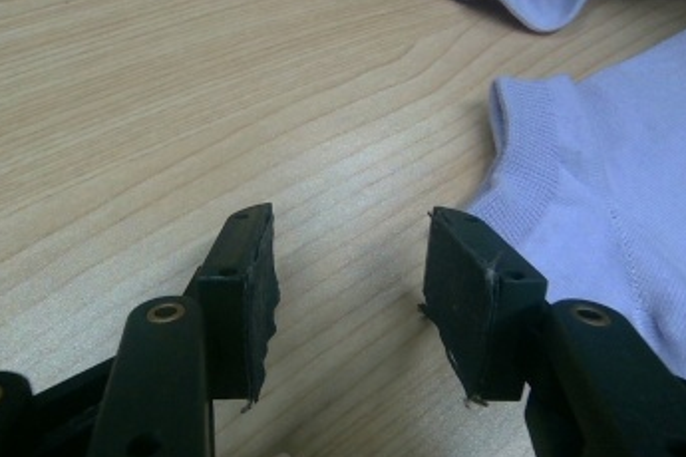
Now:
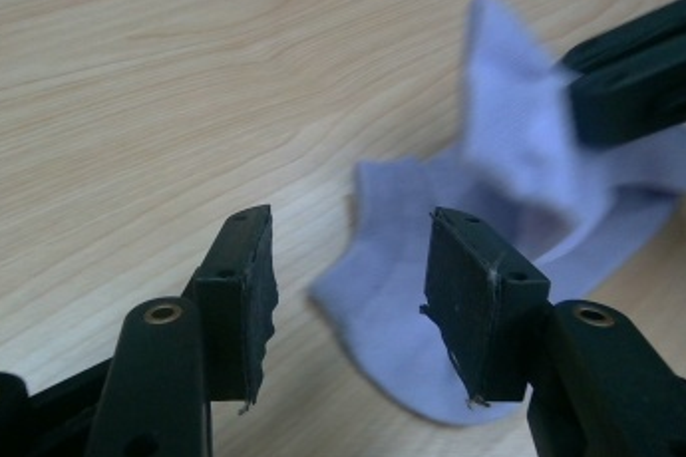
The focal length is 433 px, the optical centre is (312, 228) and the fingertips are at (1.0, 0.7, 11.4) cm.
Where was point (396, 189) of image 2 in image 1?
[545, 113]
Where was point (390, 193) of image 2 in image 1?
[537, 118]
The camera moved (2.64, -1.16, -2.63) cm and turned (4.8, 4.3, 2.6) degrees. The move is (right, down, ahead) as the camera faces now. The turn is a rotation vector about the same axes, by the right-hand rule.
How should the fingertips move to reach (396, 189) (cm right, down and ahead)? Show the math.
In image 1: (545, 113)
Lens distortion: small
With the camera's turn undone = (545, 113) rotated by (-4.8, -4.3, -2.6) degrees = (496, 145)
Parallax in x = 496 - 396 = 100 px
Pixels from centre = 496 - 312 = 184 px
Depth = (focal length × move right - pixels from centre × move ahead) / parallax = (433 × 2.64 - 184 × (-2.63)) / 100 = (1143.12 - (-483.92)) / 100 = 1627.04 / 100 = 16.3 cm
Right of the camera = (x - centre x) × depth / focal length = (396 - 312) × 16.3 / 433 = 3.2 cm
Down from the camera = (y - centre y) × depth / focal length = (189 - 228) × 16.3 / 433 = -1.5 cm
Offset = (right, down, depth) - fingertips = (3.2, -1.5, 16.3) - (1.0, 0.7, 11.4) = (2.2, -2.2, 4.9) cm
Would the fingertips close on that exact spot? no
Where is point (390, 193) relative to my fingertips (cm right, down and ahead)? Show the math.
In image 1: (537, 118)
Lens distortion: small
With the camera's turn undone = (537, 118) rotated by (-4.8, -4.3, -2.6) degrees = (490, 150)
Parallax in x = 490 - 390 = 100 px
Pixels from centre = 490 - 312 = 178 px
Depth = (focal length × move right - pixels from centre × move ahead) / parallax = (433 × 2.64 - 178 × (-2.63)) / 100 = (1143.12 - (-468.14)) / 100 = 1611.26 / 100 = 16.1 cm
Right of the camera = (x - centre x) × depth / focal length = (390 - 312) × 16.1 / 433 = 2.9 cm
Down from the camera = (y - centre y) × depth / focal length = (193 - 228) × 16.1 / 433 = -1.3 cm
Offset = (right, down, depth) - fingertips = (2.9, -1.3, 16.1) - (1.0, 0.7, 11.4) = (1.9, -2.0, 4.7) cm
Would the fingertips close on that exact spot? no
